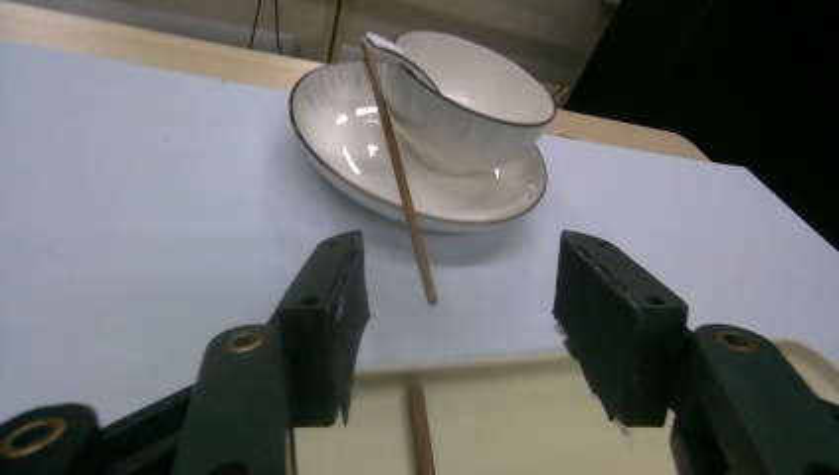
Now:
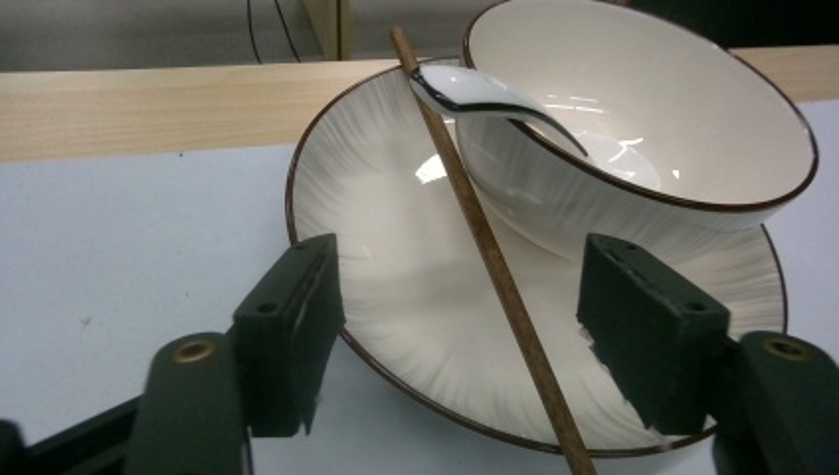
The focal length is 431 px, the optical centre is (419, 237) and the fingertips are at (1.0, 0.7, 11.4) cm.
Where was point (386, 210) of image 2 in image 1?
[342, 130]
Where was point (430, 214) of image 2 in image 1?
[368, 140]
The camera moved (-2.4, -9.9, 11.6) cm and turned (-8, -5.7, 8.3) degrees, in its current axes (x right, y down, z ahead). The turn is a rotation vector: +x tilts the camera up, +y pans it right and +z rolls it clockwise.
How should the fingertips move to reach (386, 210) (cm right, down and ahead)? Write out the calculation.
Same point in image 1: (342, 130)
Lens distortion: small
Corrected for the turn = (342, 130) rotated by (8, 5.7, -8.3) degrees = (364, 75)
Shift in y = 75 - 210 = -135 px
Pixels from centre = 75 - 237 = -162 px
Depth = (focal length · move down - pixels from centre · move ahead) / shift = (431 · (-9.9) - (-162) · 11.6) / (-135) = (-4266.9 - (-1879.2)) / (-135) = -2387.7 / (-135) = 17.7 cm
Right of the camera = (x - centre x) · depth / focal length = (386 - 419) · 17.7 / 431 = -1.4 cm
Down from the camera = (y - centre y) · depth / focal length = (210 - 237) · 17.7 / 431 = -1.1 cm
From the fingertips = (right, down, depth) - fingertips = (-1.4, -1.1, 17.7) - (1.0, 0.7, 11.4) = (-2.4, -1.8, 6.3) cm
Between the fingers? no
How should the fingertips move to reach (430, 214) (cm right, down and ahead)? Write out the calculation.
Same point in image 1: (368, 140)
Lens distortion: small
Corrected for the turn = (368, 140) rotated by (8, 5.7, -8.3) degrees = (391, 81)
Shift in y = 81 - 214 = -133 px
Pixels from centre = 81 - 237 = -156 px
Depth = (focal length · move down - pixels from centre · move ahead) / shift = (431 · (-9.9) - (-156) · 11.6) / (-133) = (-4266.9 - (-1809.6)) / (-133) = -2457.3 / (-133) = 18.5 cm
Right of the camera = (x - centre x) · depth / focal length = (430 - 419) · 18.5 / 431 = 0.5 cm
Down from the camera = (y - centre y) · depth / focal length = (214 - 237) · 18.5 / 431 = -1.0 cm
From the fingertips = (right, down, depth) - fingertips = (0.5, -1.0, 18.5) - (1.0, 0.7, 11.4) = (-0.5, -1.7, 7.1) cm
Between the fingers? no
